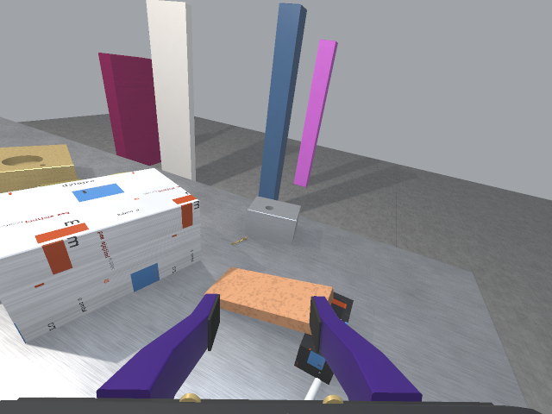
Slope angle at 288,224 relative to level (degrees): 90
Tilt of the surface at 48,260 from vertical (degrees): 0
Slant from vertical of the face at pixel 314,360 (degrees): 0
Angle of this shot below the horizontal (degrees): 29
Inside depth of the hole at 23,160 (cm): 1.1
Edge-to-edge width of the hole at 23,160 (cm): 5.0
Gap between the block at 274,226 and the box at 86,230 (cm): 8.6
